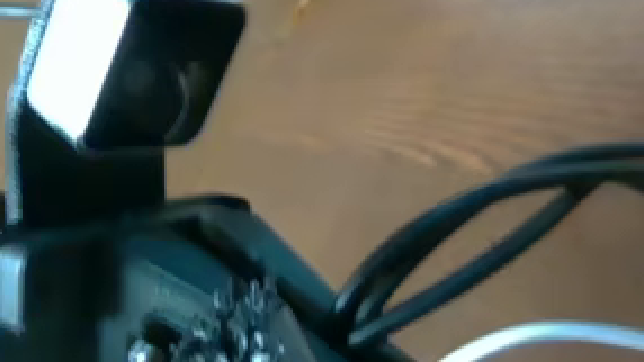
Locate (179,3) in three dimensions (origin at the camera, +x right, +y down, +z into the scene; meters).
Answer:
(-0.032, -0.040, 0.158)

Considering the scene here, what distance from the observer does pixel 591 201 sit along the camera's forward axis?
1.410ft

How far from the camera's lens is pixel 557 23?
0.534 meters

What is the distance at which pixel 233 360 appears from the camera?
0.084m

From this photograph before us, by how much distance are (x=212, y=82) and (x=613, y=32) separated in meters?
0.376

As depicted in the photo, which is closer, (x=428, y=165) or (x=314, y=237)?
(x=428, y=165)

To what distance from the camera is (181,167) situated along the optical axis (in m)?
0.953

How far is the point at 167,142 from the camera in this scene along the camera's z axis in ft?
0.588

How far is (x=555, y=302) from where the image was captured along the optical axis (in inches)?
16.17

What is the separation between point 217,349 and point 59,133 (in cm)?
9.1

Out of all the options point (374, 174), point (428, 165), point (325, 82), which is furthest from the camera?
point (325, 82)

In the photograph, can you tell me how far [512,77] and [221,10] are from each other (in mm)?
403

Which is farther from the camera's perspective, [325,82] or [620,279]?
[325,82]

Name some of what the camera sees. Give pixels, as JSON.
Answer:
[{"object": "white cord", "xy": [627, 340]}]

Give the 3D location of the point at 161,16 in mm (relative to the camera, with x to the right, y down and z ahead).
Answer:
(-35, -36, 155)

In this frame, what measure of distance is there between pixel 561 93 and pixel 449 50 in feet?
0.498

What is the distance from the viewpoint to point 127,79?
6.15 inches

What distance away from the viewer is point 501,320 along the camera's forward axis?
43.2 centimetres
